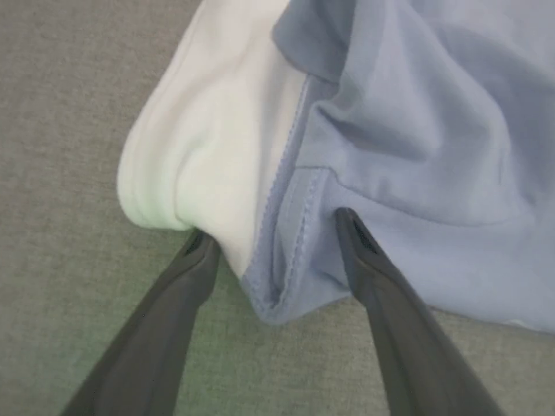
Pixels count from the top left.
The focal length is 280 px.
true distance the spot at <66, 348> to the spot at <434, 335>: 121mm
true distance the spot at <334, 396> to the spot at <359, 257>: 72mm
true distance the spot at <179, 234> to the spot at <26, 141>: 75mm
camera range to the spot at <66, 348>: 102mm
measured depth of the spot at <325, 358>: 122mm
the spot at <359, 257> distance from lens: 87mm
